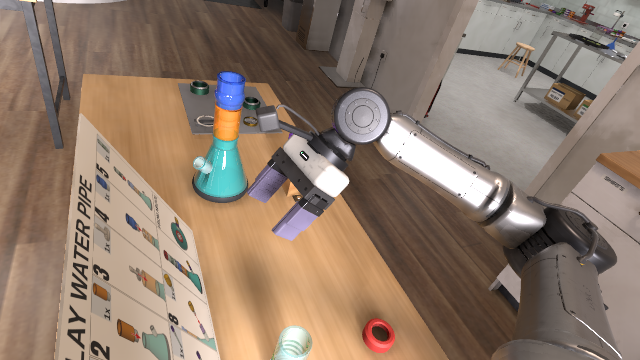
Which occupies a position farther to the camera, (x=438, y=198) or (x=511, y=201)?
(x=438, y=198)

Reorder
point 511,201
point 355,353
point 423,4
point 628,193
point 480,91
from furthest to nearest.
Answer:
point 480,91
point 423,4
point 628,193
point 355,353
point 511,201

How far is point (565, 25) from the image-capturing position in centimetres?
602.9

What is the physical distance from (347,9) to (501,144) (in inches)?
85.84

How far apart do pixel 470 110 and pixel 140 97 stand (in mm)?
3768

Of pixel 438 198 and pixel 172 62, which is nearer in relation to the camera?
pixel 438 198

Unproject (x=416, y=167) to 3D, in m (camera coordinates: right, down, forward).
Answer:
(0.126, -0.016, 0.471)

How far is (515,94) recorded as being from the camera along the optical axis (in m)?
4.99

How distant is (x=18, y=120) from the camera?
6.806ft

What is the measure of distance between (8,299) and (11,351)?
8.41 inches

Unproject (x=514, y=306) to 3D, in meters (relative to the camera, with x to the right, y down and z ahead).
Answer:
(1.013, 0.659, 1.873)

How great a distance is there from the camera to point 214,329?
1.866 feet

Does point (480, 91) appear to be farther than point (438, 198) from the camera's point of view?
Yes

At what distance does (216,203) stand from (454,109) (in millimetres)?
3684

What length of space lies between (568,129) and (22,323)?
5.23 m

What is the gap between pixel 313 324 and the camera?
61.7 centimetres

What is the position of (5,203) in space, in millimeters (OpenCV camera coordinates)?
(-1416, 106, 1620)

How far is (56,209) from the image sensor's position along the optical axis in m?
1.66

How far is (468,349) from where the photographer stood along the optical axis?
1614 mm

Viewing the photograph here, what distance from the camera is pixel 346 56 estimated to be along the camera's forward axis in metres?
3.71

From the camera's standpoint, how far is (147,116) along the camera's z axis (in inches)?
38.58

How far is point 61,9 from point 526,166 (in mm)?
4621

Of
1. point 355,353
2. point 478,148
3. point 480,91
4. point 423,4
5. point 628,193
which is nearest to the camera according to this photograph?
point 355,353
